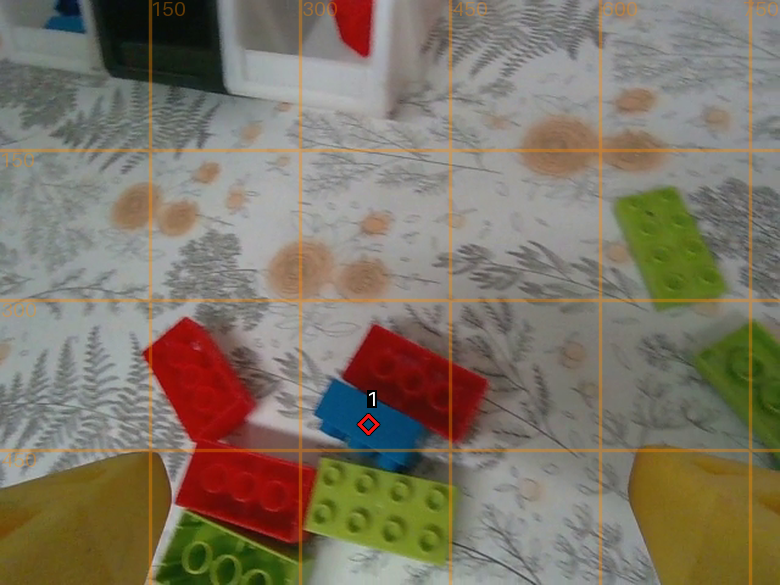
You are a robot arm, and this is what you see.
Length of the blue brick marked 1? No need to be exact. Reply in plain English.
At full length, the blue brick marked 1 measures close to 48 millimetres.
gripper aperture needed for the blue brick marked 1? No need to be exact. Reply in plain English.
To grasp the blue brick marked 1, the gripper must open about 25 millimetres.
